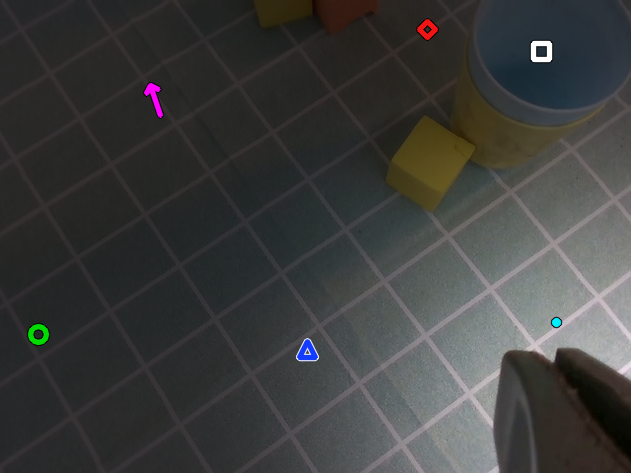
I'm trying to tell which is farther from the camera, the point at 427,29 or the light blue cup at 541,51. The point at 427,29.
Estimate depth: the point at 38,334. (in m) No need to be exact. Roughly 0.35 m.
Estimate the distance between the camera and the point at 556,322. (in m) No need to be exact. Roughly 0.35 m.
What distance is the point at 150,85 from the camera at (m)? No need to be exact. Roughly 0.39 m.
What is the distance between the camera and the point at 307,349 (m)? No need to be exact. Roughly 0.35 m.
